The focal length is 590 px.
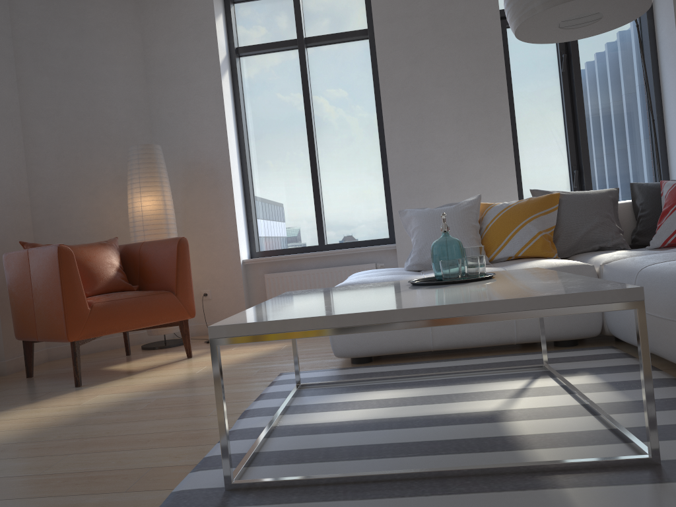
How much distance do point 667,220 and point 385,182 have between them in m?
2.38

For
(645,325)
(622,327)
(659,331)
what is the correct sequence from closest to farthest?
(645,325) < (659,331) < (622,327)

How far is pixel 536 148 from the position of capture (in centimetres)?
508

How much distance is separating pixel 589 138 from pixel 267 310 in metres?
4.18

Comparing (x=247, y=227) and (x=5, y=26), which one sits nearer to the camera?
(x=5, y=26)

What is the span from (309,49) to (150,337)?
2.87 metres

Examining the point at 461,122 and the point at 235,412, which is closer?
the point at 235,412

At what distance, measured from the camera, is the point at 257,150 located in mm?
5338

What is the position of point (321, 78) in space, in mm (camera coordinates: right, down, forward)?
(-145, -1570, 5265)

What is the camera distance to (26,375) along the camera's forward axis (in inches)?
145

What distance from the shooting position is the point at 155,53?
4938 millimetres

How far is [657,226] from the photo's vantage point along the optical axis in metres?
3.30

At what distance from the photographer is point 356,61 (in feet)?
17.1

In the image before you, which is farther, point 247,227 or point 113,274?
point 247,227

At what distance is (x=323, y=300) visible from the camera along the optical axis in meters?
1.97

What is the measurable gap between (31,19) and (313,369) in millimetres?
3503

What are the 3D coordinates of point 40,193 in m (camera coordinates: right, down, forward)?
(-2.23, -0.45, 4.39)

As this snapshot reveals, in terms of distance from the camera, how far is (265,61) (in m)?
5.31

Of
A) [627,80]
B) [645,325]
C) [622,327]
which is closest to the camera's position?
[645,325]

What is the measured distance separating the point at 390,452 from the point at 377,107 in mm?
3877

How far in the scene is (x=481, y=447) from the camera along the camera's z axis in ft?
5.42

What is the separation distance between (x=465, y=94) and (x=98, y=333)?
323cm

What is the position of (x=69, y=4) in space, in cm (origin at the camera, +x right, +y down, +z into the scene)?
(-211, -196, 460)
